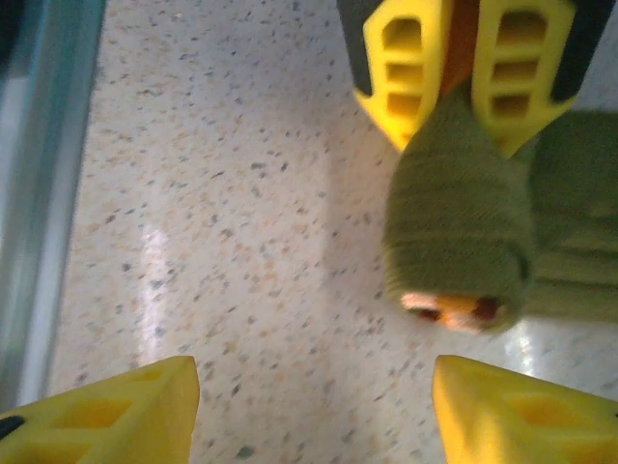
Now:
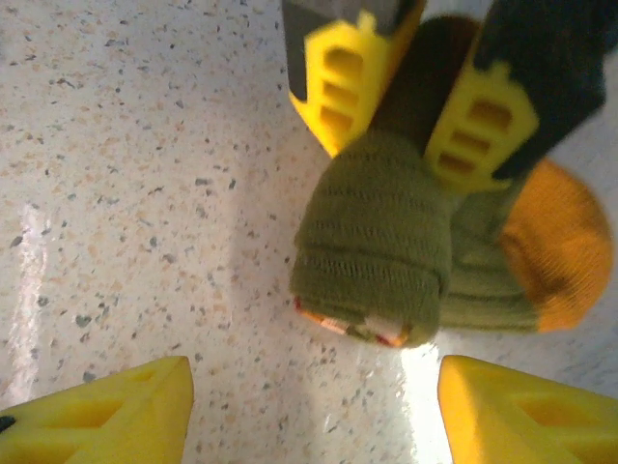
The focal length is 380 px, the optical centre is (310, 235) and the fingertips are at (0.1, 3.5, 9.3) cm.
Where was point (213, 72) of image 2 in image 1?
[268, 70]
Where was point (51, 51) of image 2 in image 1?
[139, 69]
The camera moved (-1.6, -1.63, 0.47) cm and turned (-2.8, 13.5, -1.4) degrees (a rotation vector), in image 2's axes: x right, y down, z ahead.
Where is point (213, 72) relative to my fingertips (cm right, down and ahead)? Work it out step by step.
Same point in image 1: (268, 70)
Lens distortion: small
With the camera's turn undone = (268, 70) rotated by (2.8, -13.5, 1.4) degrees = (176, 35)
Parallax in x = 176 - 213 = -37 px
Pixels from centre = 176 - 310 = -134 px
Depth = (focal length × move right - pixels from centre × move ahead) / parallax = (380 × (-1.6) - (-134) × 0.47) / (-37) = (-608 - (-62.98)) / (-37) = -545.02 / (-37) = 14.7 cm
Right of the camera = (x - centre x) × depth / focal length = (213 - 310) × 14.7 / 380 = -3.8 cm
Down from the camera = (y - centre y) × depth / focal length = (72 - 235) × 14.7 / 380 = -6.3 cm
From the fingertips = (right, down, depth) - fingertips = (-3.8, -6.3, 14.7) - (0.1, 3.5, 9.3) = (-3.9, -9.8, 5.4) cm
Between the fingers? no
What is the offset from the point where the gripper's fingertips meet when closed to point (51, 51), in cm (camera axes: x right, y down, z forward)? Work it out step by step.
Same point in image 1: (139, 69)
Lens distortion: small
With the camera's turn undone = (139, 69) rotated by (2.8, -13.5, 1.4) degrees = (15, 12)
Parallax in y = 12 - 51 = -39 px
Pixels from centre = 12 - 235 = -223 px
Depth = (focal length × move down - pixels from centre × move ahead) / parallax = (380 × (-1.63) - (-223) × 0.47) / (-39) = (-619.4 - (-104.81)) / (-39) = -514.59 / (-39) = 13.2 cm
Right of the camera = (x - centre x) × depth / focal length = (51 - 310) × 13.2 / 380 = -9.0 cm
Down from the camera = (y - centre y) × depth / focal length = (51 - 235) × 13.2 / 380 = -6.4 cm
From the fingertips = (right, down, depth) - fingertips = (-9.0, -6.4, 13.2) - (0.1, 3.5, 9.3) = (-9.1, -9.9, 3.9) cm
Between the fingers? no
